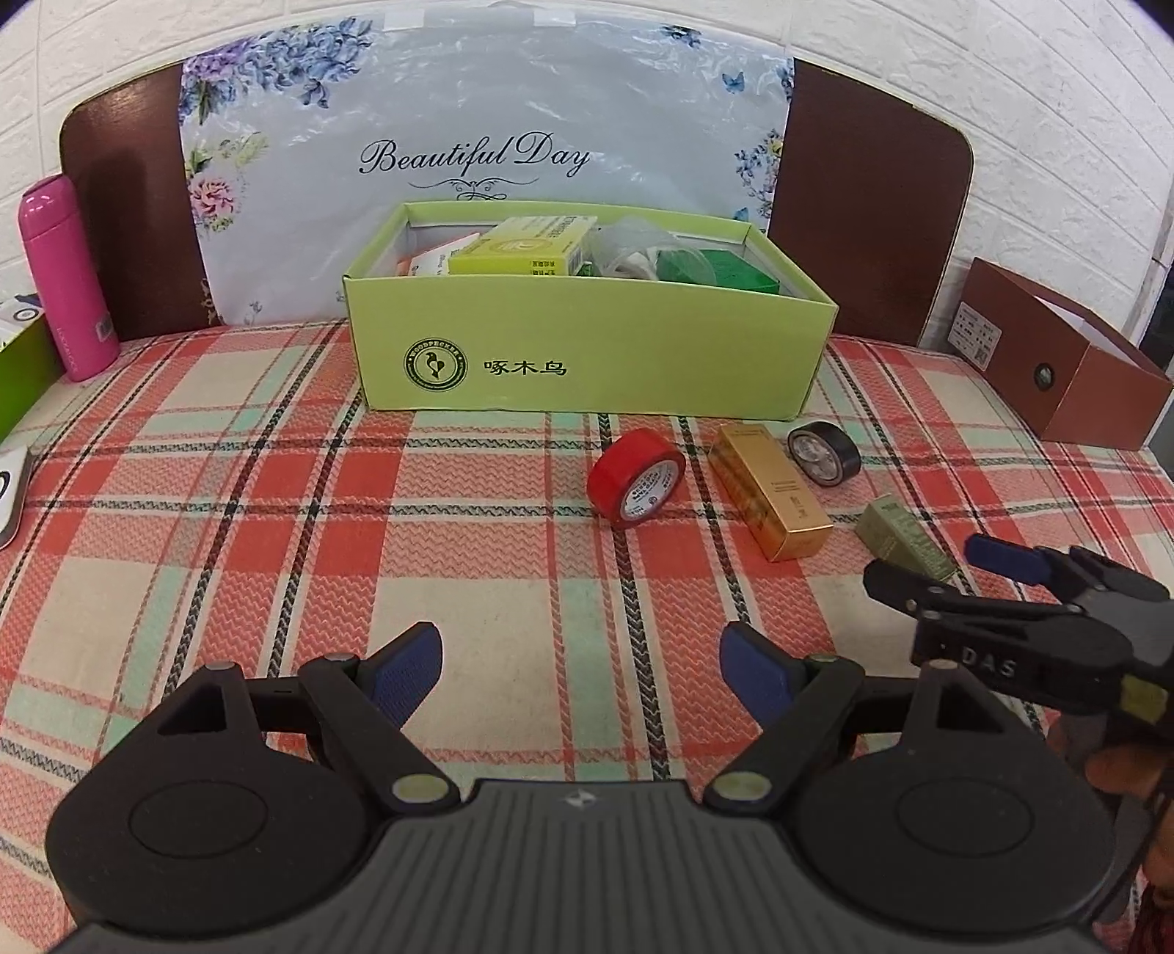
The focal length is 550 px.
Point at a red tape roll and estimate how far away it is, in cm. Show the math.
Pixel: (637, 478)
Opposite edges: (604, 519), (664, 437)
Apparent size = sqrt((664 - 604)^2 + (519 - 437)^2) = 102 px
Actual size: about 4.7 cm
Distance from the camera = focal length * actual size / apparent size = 550 * 4.7 / 102 = 25.3 cm
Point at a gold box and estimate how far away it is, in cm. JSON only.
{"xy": [769, 489], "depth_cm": 26.2}
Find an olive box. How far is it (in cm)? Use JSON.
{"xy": [905, 537], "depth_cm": 25.2}
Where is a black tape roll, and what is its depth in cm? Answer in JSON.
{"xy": [822, 454], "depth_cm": 29.9}
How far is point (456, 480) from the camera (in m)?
0.280
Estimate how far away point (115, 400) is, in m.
0.309
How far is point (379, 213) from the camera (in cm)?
36.5
